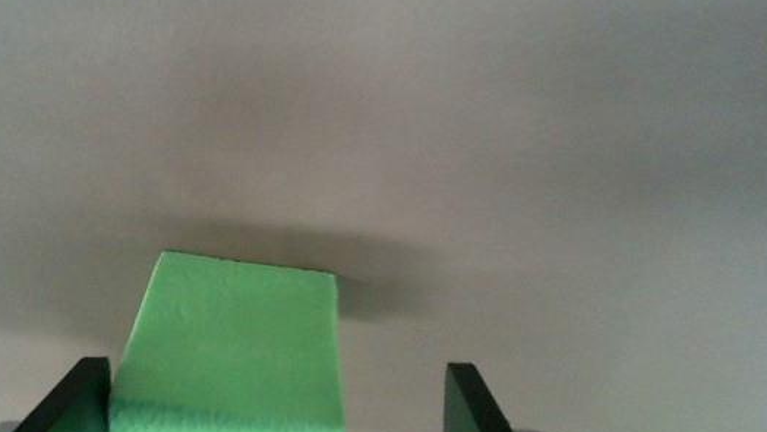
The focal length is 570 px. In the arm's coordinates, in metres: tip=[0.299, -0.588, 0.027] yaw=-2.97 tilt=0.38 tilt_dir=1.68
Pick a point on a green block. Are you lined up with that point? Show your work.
Green block: pixel (232, 391)
Where the gripper would land: (279, 392)
Gap right in the image ≈ -0.010 m
Gap up in the image ≈ 0.020 m
Image right, in the arm's axes = (cos(yaw), sin(yaw)) = (cos(-2.97), sin(-2.97)) = (-0.985, -0.171)
Image up, in the arm's axes = (-sin(yaw), cos(yaw)) = (0.171, -0.985)
Move = gap right · image right + gap up · image up = -0.010 · (-0.985, -0.171) + 0.020 · (0.171, -0.985) = (0.013, -0.018) m
Target = tip + move = (0.299, -0.588) + (0.013, -0.018) = (0.312, -0.606) m
Distance to move = √(0.013² + (-0.018)²) = 0.022 m
Lined up (within 0.02 m)? 0.022 ≥ 0.02, so no
